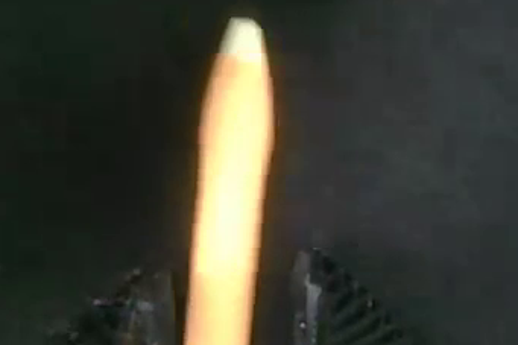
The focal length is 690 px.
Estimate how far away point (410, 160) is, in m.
0.122
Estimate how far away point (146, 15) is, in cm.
11.3
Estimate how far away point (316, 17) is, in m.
0.114
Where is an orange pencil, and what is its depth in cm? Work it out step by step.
Pixel: (234, 139)
Edges: (188, 288), (253, 295)
Apparent size = sqrt((253 - 188)**2 + (295 - 288)**2) = 65 px
Real size ~ 1.1 cm
Distance = focal length * real size / apparent size = 690 * 1.1 / 65 = 11.7 cm
